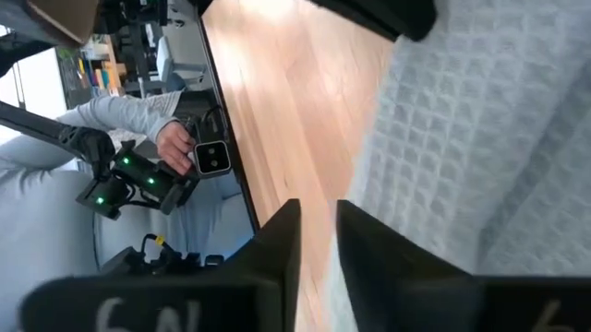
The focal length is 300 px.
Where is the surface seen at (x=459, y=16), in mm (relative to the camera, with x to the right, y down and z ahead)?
(55, -51, 100)

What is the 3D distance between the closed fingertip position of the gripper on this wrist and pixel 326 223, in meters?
0.140

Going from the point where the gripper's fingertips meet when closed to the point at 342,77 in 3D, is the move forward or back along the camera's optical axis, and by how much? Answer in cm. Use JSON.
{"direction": "forward", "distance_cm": 8.1}

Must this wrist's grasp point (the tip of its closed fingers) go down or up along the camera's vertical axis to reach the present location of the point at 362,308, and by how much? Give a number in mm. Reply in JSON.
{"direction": "down", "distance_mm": 21}

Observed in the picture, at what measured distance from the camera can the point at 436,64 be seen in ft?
0.357

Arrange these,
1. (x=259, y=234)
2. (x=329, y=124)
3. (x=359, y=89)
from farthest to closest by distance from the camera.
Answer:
(x=329, y=124) > (x=359, y=89) > (x=259, y=234)

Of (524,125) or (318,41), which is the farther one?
(318,41)

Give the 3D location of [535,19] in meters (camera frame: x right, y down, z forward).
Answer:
(0.067, -0.041, 0.083)

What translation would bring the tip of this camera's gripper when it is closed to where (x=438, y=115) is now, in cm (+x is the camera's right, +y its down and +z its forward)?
(4.2, -3.8, 0.3)

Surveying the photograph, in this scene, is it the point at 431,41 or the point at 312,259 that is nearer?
the point at 431,41

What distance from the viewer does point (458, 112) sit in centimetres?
10.4

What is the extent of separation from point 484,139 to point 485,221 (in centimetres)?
3.1

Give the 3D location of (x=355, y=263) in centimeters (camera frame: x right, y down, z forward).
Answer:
(1.7, 2.8, 8.7)

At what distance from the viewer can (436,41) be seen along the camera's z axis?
0.352 feet

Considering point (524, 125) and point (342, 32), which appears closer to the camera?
point (524, 125)

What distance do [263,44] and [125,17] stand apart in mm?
588

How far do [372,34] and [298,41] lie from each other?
0.267 ft

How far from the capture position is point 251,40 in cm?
30.7

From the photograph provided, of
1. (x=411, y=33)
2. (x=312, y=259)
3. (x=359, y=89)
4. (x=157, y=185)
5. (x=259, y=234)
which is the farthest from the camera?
(x=157, y=185)

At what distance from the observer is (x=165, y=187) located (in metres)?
0.431

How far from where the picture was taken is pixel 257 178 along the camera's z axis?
1.249 ft

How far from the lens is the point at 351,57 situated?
17.9 centimetres

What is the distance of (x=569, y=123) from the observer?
0.084 metres

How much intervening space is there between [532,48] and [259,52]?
250 millimetres

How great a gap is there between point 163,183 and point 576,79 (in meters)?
0.445

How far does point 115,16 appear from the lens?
26.87 inches
